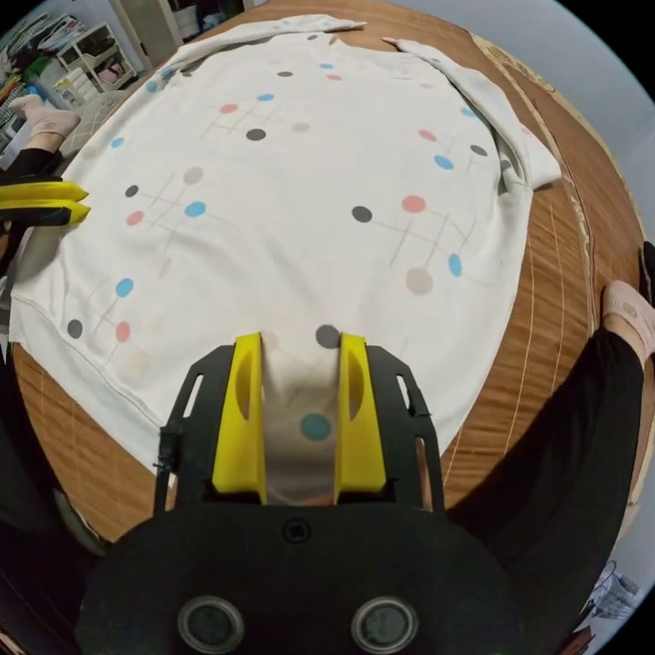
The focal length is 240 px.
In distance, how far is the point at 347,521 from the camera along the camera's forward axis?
4.4 cm

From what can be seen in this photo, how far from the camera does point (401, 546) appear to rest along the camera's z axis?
39 mm

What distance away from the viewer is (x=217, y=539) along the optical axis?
1.44 inches

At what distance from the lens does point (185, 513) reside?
0.040m

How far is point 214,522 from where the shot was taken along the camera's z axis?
1.57 inches

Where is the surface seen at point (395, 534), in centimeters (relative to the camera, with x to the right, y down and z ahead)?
(1.7, 4.7, 4.1)

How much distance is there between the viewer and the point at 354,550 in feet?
0.126

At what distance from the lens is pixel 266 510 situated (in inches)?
1.76

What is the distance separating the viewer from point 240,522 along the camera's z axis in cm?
4.1

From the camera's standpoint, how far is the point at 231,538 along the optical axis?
1.47 inches
